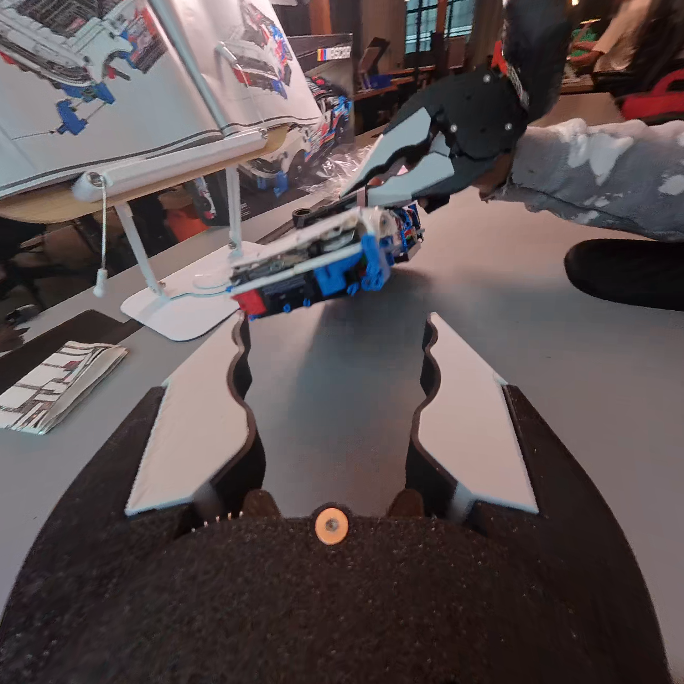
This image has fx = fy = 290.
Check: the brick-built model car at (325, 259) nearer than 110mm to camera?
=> No.
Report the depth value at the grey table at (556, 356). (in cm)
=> Depth: 26.4cm.
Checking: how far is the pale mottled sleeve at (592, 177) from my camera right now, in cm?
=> Roughly 27.9cm.
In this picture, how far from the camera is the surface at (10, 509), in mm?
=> Depth: 209mm.
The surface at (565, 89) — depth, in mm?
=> 1991mm, roughly.
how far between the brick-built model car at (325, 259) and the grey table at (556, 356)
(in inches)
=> Somewhere around 9.3in.
